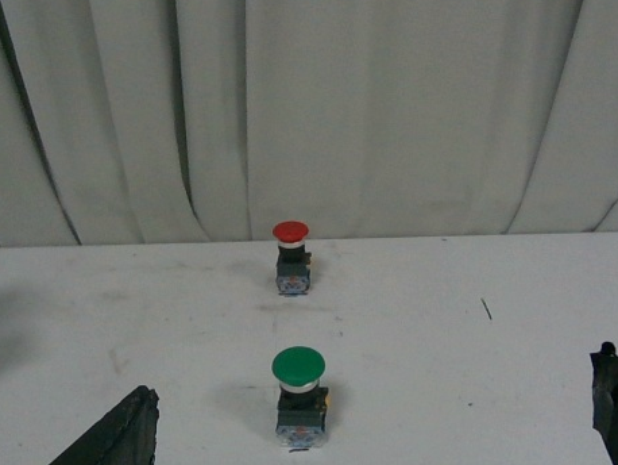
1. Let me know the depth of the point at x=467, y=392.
45.2 centimetres
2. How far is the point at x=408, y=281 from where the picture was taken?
61.0 centimetres
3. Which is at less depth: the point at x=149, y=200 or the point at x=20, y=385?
the point at x=20, y=385
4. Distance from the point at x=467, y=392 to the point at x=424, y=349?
6.5 centimetres
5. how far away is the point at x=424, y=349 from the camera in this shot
50.5 centimetres
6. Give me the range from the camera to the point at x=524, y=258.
65.0 centimetres
